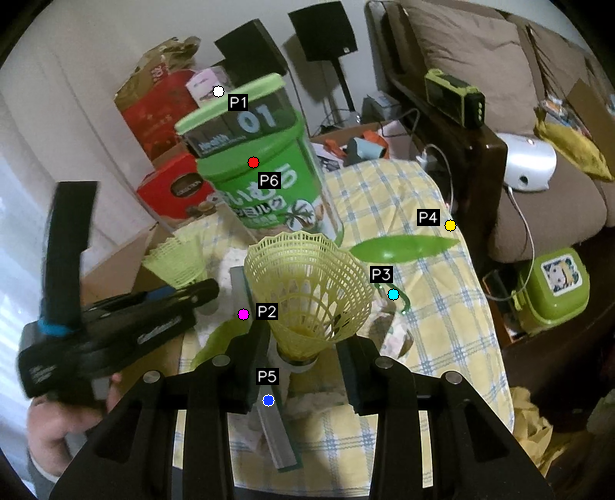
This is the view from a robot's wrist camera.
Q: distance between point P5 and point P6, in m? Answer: 0.18
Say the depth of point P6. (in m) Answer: 0.15
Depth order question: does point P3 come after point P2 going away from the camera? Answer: nope
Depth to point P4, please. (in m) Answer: 0.23
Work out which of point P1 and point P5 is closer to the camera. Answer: point P5
